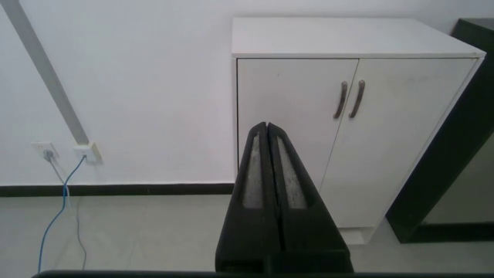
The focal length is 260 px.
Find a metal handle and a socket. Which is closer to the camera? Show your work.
Metal handle: at (352, 114), depth: about 59.1 cm
Socket: at (82, 150), depth: about 96.6 cm
Comparison: 59.1 < 96.6
Answer: metal handle
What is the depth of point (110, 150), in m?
1.005
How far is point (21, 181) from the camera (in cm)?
110.5
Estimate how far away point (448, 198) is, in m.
0.861
